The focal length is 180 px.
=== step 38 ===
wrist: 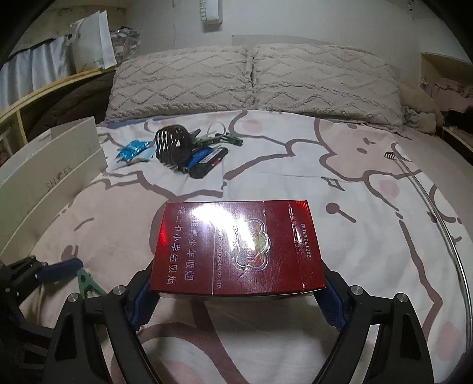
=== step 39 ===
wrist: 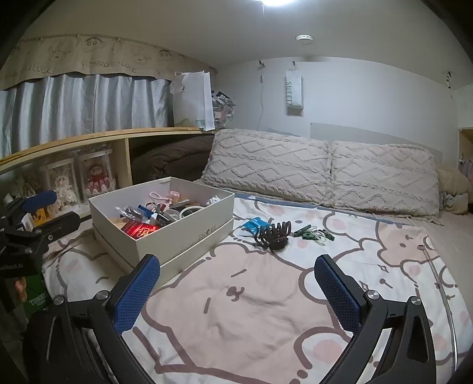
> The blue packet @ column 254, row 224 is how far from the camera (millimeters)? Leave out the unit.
512
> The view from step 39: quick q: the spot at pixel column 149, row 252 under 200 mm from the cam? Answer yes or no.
No.
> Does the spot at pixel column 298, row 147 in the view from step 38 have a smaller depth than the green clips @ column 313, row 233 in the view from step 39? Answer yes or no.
Yes.
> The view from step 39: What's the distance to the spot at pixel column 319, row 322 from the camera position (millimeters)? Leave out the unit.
216
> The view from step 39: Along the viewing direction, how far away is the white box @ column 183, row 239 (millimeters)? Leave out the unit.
336
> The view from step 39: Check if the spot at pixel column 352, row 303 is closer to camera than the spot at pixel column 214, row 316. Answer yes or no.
Yes.
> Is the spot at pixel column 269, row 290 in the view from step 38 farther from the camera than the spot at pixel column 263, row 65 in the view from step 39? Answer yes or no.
No.
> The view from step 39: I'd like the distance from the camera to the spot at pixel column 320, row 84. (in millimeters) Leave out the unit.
1024
